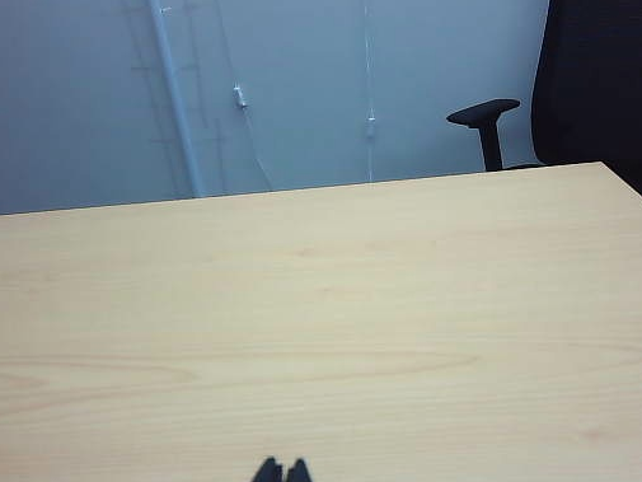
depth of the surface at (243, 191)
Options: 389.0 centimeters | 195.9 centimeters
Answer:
195.9 centimeters
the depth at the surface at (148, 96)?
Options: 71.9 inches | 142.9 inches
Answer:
71.9 inches
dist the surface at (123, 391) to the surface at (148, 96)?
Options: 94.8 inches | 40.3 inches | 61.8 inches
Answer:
61.8 inches
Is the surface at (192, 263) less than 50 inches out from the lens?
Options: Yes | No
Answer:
Yes
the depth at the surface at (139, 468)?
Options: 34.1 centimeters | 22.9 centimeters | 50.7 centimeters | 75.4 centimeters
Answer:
34.1 centimeters
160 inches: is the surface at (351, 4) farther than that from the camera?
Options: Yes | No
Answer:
No
